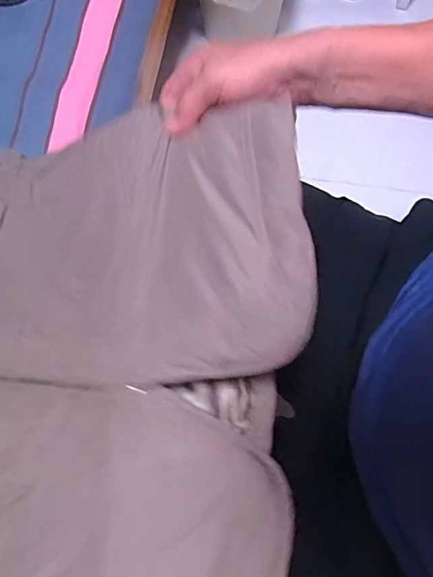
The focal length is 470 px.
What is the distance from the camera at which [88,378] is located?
425 millimetres

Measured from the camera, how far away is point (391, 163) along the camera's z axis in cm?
100.0

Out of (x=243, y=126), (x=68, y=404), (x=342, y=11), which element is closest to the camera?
(x=243, y=126)

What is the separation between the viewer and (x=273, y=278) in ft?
1.16

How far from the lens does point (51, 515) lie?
1.396ft

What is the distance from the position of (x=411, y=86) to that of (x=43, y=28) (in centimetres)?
57.5

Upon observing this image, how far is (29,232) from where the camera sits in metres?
0.51

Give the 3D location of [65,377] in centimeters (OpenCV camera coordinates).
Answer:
(-13.9, 8.1, 44.5)

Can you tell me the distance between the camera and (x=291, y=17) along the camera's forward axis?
1.09 m

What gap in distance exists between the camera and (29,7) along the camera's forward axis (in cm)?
69.6

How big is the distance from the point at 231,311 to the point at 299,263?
65mm

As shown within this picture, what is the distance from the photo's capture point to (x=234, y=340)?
0.37 meters

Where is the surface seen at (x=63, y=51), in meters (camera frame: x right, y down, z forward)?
(-0.233, -0.360, 0.694)

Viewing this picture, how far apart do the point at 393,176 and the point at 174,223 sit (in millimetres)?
779

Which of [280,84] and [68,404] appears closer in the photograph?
[280,84]

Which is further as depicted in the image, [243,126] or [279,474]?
[279,474]

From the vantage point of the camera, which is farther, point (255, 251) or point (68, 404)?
point (68, 404)

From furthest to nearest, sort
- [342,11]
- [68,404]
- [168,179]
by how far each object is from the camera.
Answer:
[342,11], [68,404], [168,179]

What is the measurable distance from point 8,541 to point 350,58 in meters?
0.49

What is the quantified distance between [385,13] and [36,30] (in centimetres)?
91.5

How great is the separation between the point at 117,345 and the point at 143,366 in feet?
0.11

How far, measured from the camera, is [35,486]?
45.6cm

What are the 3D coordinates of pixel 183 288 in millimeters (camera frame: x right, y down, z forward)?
(-27, 0, 389)
